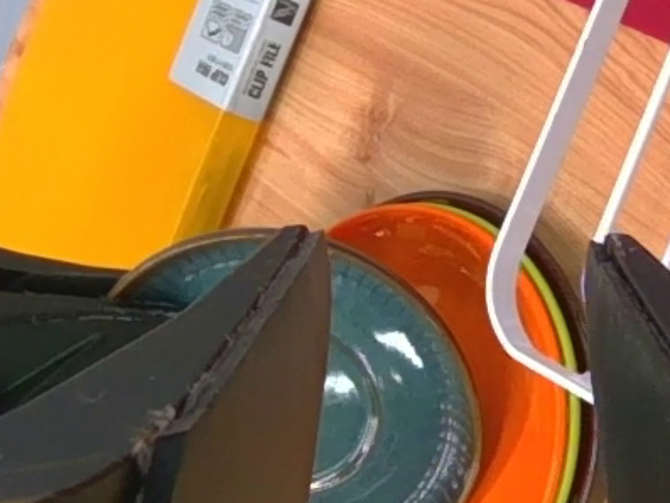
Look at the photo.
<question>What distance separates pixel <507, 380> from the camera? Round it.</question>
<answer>37 cm.</answer>
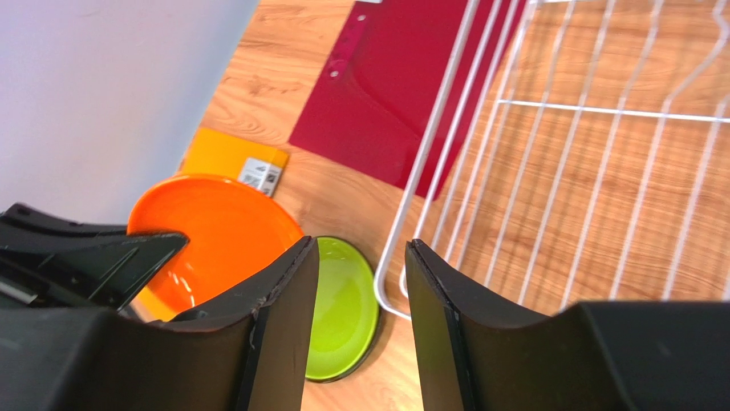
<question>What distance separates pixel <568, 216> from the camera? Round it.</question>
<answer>32 cm.</answer>
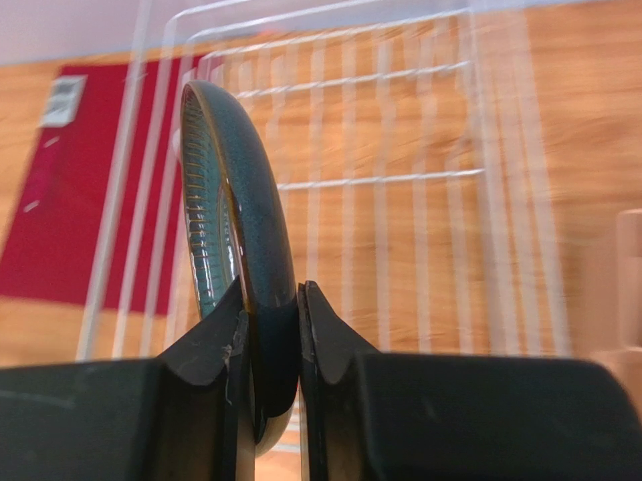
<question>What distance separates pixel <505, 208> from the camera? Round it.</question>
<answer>38 cm.</answer>
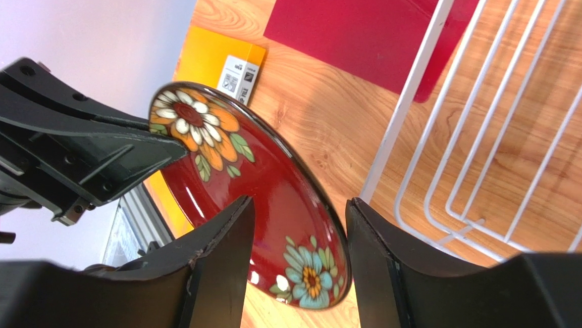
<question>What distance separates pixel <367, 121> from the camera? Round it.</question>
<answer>31 cm.</answer>
